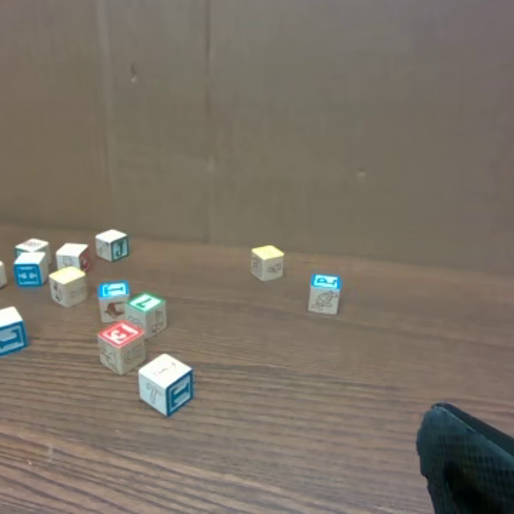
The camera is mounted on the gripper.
Q: By how much, and which way, is the red-faced cube seen at [122, 337] off to the side of the gripper? I need it in m.
A: 0.068 meters to the left
Q: How far forward must the end effector still travel before its fingertips draw even with the pale cube seen at [4, 326]? I need it in m.
A: 0.280 meters
Q: Left or right of the gripper: the pale cube seen at [4, 326]?
A: left
